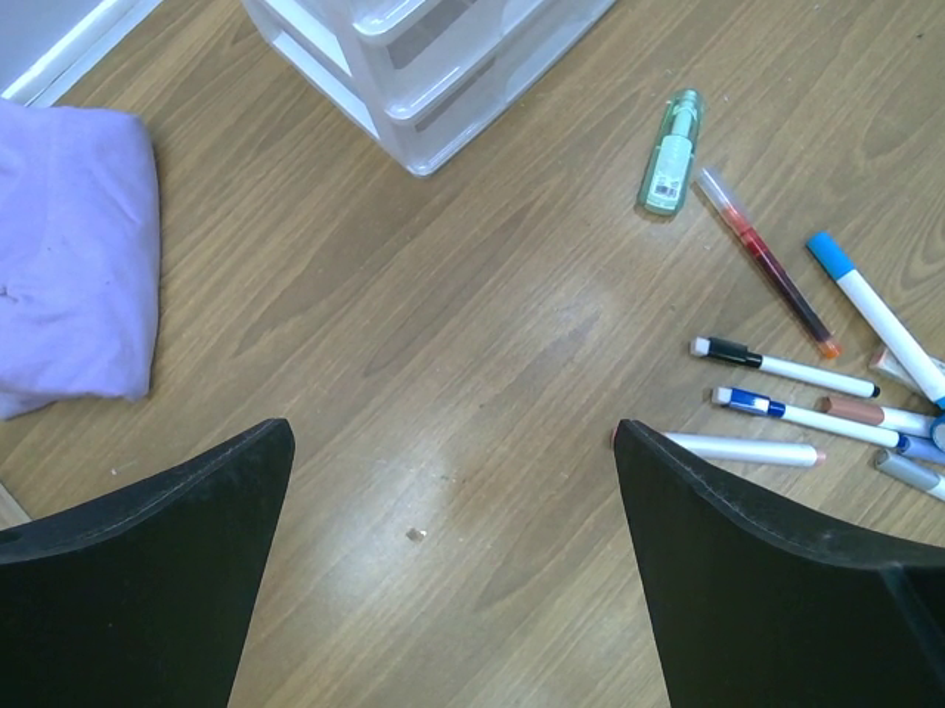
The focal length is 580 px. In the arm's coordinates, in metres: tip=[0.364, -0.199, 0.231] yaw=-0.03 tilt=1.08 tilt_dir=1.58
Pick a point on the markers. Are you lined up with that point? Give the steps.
Markers: at (783, 368)
Where the gripper would land if it went straight down: (491, 459)
Offset right in the image ≈ 0.176 m
Offset up in the image ≈ 0.052 m
Image right, in the arm's axes = (cos(yaw), sin(yaw)) = (cos(-0.03), sin(-0.03)) = (1.000, -0.030)
Image up, in the arm's axes = (-sin(yaw), cos(yaw)) = (0.030, 1.000)
Move = offset right × image right + offset up × image up = 0.176 × (1.000, -0.030) + 0.052 × (0.030, 1.000) = (0.178, 0.047) m
Target = tip + move = (0.364, -0.199) + (0.178, 0.047) = (0.542, -0.152) m
Length of the move = √(0.178² + 0.047²) = 0.184 m
Lined up (within 0.02 m)? 0.184 ≥ 0.02, so no
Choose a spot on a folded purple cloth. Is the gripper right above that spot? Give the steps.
Folded purple cloth: at (74, 266)
Where the gripper would land if it went straight down: (491, 459)
Offset right in the image ≈ -0.253 m
Offset up in the image ≈ 0.114 m
Image right, in the arm's axes = (cos(yaw), sin(yaw)) = (cos(-0.03), sin(-0.03)) = (1.000, -0.030)
Image up, in the arm's axes = (-sin(yaw), cos(yaw)) = (0.030, 1.000)
Move = offset right × image right + offset up × image up = -0.253 × (1.000, -0.030) + 0.114 × (0.030, 1.000) = (-0.250, 0.122) m
Target = tip + move = (0.364, -0.199) + (-0.250, 0.122) = (0.114, -0.077) m
Length of the move = √((-0.250)² + 0.122²) = 0.278 m
Lined up (within 0.02 m)? 0.278 ≥ 0.02, so no
